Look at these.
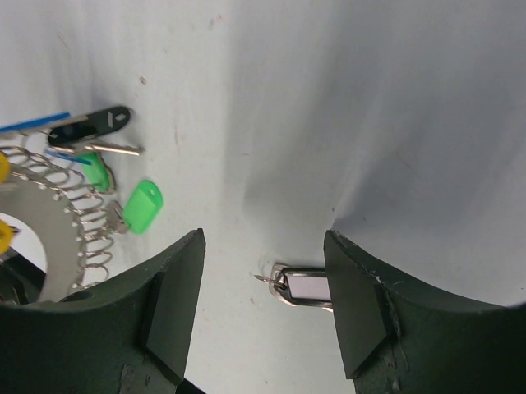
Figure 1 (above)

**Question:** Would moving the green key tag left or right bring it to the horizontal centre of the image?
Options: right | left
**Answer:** right

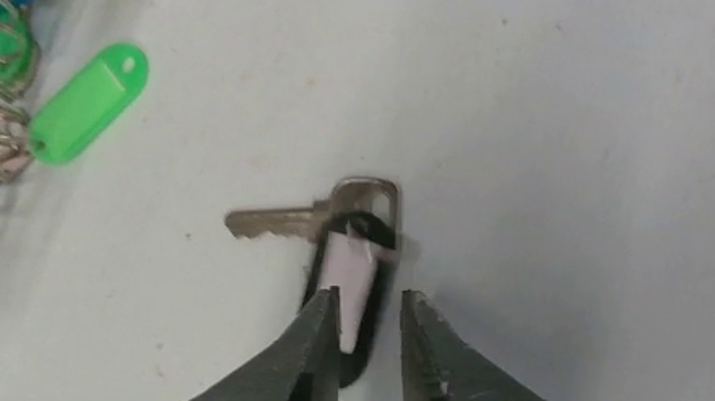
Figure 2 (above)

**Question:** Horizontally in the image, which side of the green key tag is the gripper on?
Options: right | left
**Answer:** right

